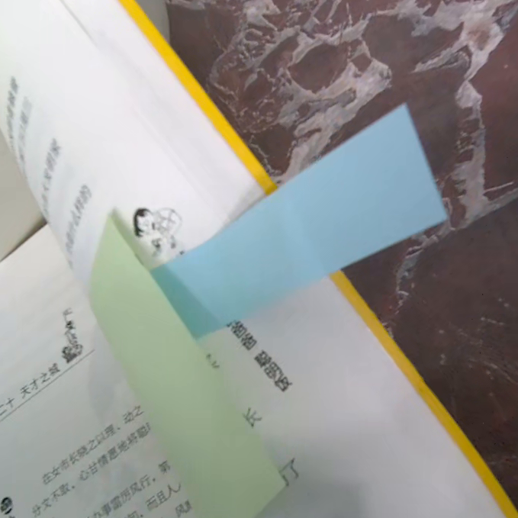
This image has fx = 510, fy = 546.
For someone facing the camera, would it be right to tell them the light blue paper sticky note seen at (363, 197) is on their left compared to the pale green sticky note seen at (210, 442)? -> yes
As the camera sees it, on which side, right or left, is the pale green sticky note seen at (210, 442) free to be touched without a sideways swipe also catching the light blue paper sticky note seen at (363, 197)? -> left
